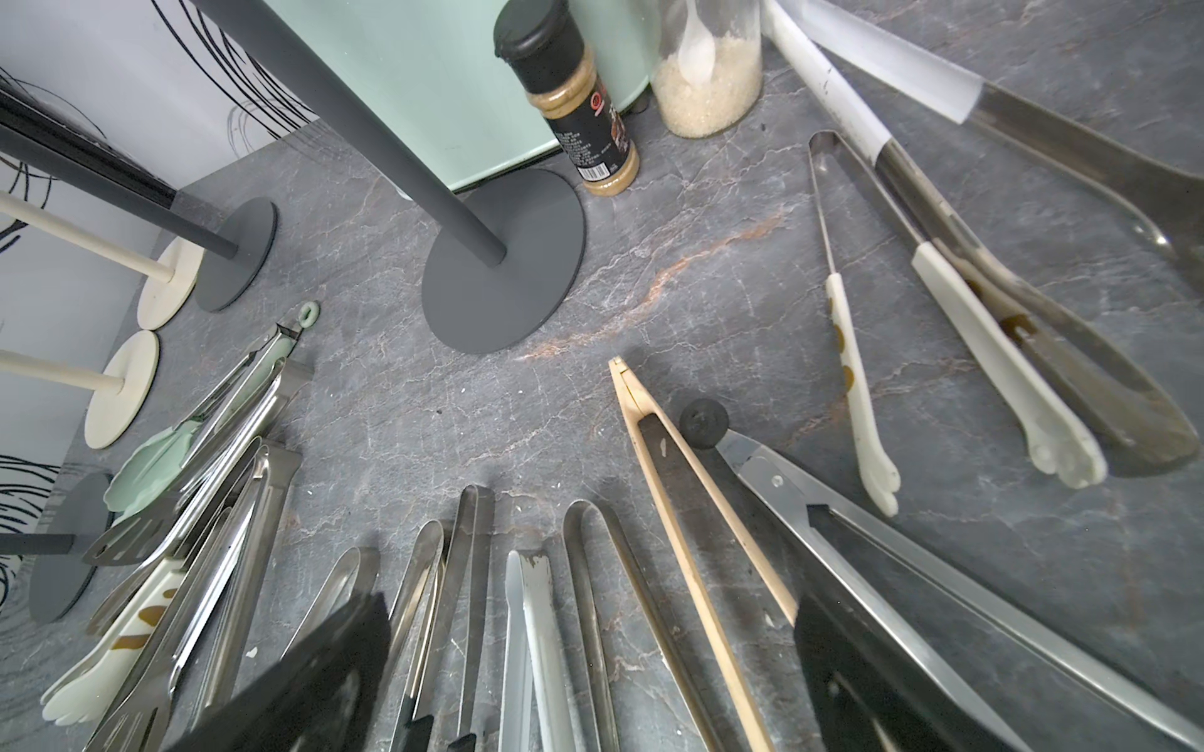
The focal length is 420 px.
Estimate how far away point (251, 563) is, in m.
0.31
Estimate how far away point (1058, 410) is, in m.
0.14
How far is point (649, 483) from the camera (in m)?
0.19
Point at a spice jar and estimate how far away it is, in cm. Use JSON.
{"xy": [708, 69], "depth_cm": 22.8}
